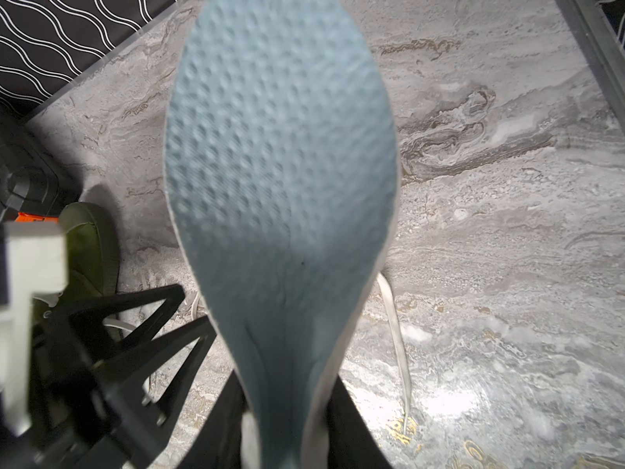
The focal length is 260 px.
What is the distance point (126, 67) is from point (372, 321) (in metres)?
0.473

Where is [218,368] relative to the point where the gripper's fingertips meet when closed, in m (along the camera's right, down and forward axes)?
(-0.104, 0.101, 0.212)

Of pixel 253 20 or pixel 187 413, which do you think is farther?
pixel 187 413

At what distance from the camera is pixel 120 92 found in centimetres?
36.5

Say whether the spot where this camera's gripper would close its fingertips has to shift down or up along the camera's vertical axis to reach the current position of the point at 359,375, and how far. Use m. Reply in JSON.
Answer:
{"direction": "down", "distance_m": 0.083}

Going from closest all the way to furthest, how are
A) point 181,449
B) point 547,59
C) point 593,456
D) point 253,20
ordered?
point 253,20, point 593,456, point 547,59, point 181,449

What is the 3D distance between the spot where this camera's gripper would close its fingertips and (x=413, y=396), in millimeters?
218

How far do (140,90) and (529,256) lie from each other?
0.499 meters

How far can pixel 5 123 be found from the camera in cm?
36.3

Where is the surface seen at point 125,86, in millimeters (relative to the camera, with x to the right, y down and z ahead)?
(-281, -208, 363)

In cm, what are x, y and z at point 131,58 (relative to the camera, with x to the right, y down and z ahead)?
(-27.3, -24.6, 36.3)

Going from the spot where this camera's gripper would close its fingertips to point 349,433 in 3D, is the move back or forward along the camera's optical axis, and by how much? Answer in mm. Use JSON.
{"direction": "back", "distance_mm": 30}

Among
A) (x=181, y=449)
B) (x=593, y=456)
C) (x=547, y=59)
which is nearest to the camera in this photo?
(x=593, y=456)

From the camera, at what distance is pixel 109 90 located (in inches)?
14.57

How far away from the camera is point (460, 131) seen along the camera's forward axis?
0.266 m

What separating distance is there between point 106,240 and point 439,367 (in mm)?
424

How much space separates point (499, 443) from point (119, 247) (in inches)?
18.65

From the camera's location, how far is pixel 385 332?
271 mm

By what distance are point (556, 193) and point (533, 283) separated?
7.6cm

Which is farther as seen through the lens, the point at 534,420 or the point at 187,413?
the point at 187,413

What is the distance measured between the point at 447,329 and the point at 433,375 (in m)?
0.043

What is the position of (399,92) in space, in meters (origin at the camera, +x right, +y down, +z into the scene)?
(0.088, -0.138, 0.280)

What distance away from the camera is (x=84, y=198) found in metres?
0.372

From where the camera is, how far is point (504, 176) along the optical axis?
0.257 metres

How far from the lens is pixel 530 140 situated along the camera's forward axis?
10.07 inches

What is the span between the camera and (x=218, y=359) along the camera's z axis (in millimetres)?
308

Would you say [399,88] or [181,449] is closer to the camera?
[399,88]
